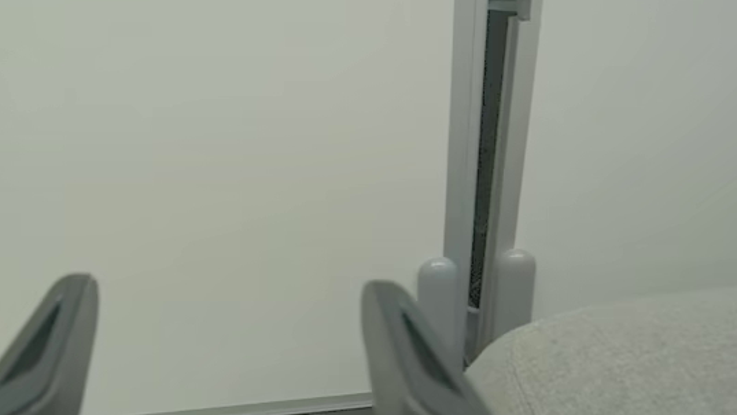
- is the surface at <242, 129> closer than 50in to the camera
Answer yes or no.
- yes
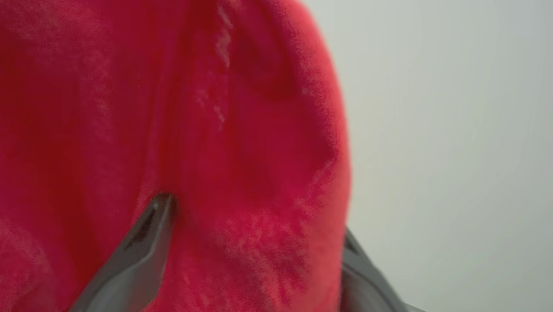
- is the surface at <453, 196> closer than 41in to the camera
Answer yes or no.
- yes
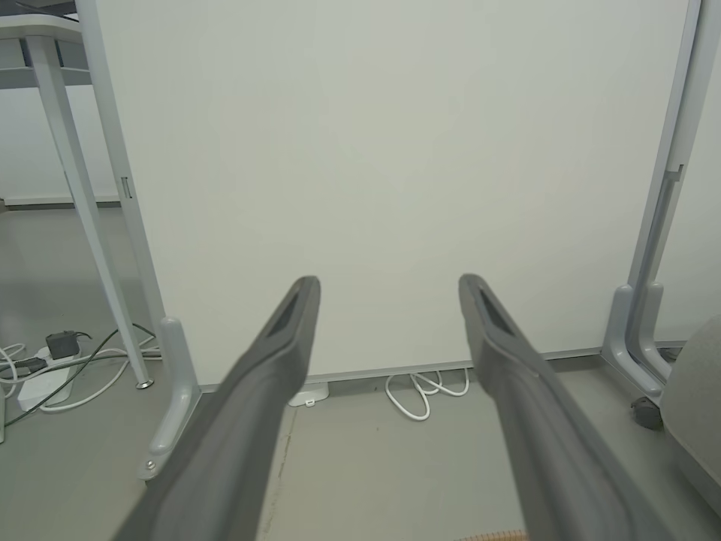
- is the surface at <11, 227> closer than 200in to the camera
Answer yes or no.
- yes
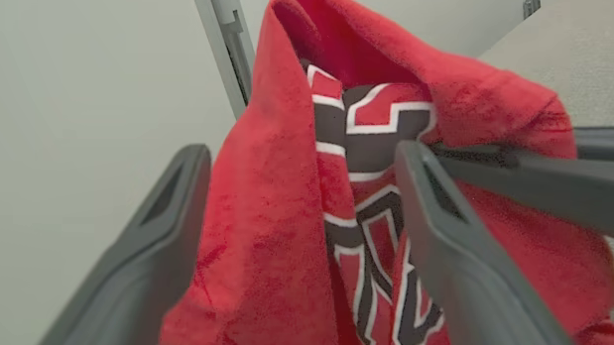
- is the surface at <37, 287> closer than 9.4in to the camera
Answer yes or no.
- no
